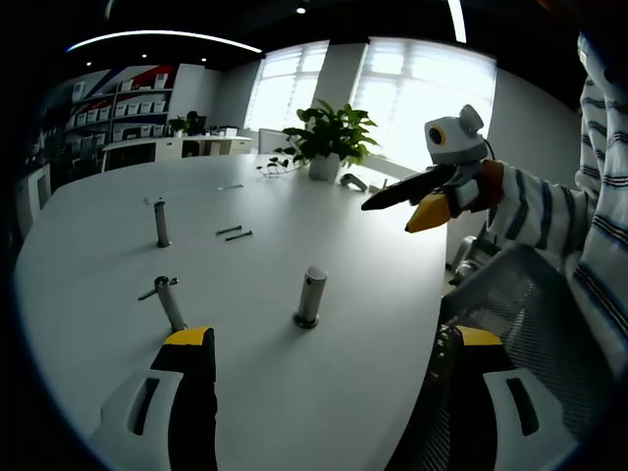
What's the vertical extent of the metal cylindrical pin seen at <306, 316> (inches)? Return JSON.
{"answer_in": 2.6}

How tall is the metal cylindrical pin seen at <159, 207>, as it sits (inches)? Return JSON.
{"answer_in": 2.6}

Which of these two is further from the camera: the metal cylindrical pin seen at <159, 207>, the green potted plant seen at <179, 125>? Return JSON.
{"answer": "green potted plant"}

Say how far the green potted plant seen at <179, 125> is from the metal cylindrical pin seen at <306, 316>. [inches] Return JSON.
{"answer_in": 132.8}

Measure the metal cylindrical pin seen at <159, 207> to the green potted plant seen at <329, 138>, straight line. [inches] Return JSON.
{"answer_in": 27.6}

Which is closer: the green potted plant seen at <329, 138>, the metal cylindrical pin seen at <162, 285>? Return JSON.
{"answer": "metal cylindrical pin"}

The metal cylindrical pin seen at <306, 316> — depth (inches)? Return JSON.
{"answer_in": 7.7}

